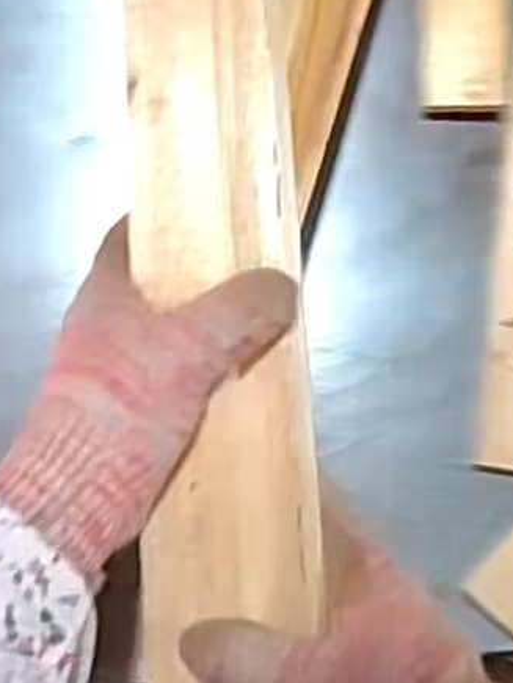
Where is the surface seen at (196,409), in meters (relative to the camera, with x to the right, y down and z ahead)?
(-0.023, 0.025, 0.431)

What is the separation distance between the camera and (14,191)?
58.1 cm

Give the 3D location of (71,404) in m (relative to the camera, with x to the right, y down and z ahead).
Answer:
(-0.068, 0.023, 0.419)

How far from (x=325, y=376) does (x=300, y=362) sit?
0.448 ft

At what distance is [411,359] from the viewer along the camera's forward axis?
58.6cm

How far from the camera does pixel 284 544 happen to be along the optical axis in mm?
444

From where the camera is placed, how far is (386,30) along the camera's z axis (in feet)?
1.89

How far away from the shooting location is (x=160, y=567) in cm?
45.0

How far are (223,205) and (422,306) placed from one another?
16.7 centimetres

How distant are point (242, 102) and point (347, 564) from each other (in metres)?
0.18

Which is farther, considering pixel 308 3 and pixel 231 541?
pixel 308 3

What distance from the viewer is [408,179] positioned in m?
0.58

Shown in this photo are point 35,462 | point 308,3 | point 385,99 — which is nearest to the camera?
point 35,462

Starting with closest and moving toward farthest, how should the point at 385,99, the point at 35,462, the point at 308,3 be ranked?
the point at 35,462, the point at 308,3, the point at 385,99

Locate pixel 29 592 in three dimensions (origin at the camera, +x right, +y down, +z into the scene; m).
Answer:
(-0.079, 0.087, 0.399)

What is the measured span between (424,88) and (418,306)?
11.0cm

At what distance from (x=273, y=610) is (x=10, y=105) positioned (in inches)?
11.57

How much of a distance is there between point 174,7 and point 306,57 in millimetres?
69

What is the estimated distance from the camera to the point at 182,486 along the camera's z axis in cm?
45.1

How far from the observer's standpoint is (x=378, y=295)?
585 millimetres

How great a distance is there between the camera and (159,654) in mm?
449

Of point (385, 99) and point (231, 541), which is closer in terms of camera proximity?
point (231, 541)
